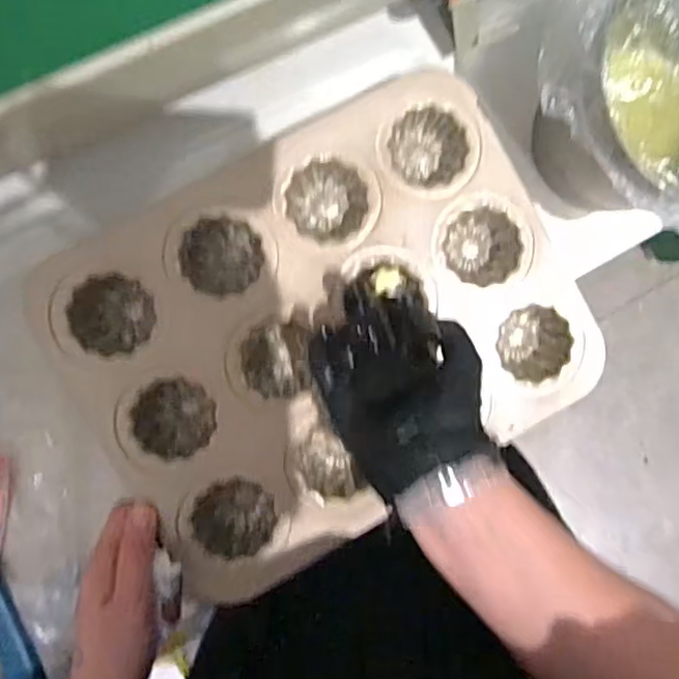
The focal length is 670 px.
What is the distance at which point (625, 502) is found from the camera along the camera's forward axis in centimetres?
128.2

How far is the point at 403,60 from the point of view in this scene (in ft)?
1.597

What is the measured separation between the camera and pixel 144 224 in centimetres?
44.9

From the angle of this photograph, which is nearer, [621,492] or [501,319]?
[501,319]

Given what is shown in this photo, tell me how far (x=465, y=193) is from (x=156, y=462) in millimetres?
272

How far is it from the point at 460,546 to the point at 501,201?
229 mm

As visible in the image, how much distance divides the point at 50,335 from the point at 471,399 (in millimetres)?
272

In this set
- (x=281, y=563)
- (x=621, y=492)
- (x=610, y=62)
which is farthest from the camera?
(x=621, y=492)

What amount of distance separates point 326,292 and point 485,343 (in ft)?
0.381

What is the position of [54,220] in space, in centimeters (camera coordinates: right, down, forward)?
(-19.4, -8.6, 50.0)

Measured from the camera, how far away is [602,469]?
1.286 m

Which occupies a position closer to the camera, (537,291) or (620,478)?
(537,291)

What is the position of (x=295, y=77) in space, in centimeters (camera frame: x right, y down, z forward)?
(-3.0, -19.4, 49.1)

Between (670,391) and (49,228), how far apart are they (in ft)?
3.913

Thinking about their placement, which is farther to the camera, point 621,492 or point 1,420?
point 621,492

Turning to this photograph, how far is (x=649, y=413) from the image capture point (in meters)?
1.294

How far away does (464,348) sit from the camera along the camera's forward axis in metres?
0.394

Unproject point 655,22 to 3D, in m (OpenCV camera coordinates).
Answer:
(0.171, -0.172, 0.330)

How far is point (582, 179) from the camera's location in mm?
438

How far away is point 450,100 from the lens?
1.442ft

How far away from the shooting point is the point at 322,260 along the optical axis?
0.453 meters

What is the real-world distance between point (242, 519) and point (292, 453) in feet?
0.269

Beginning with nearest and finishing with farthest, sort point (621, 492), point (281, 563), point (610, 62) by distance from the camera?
point (610, 62)
point (281, 563)
point (621, 492)
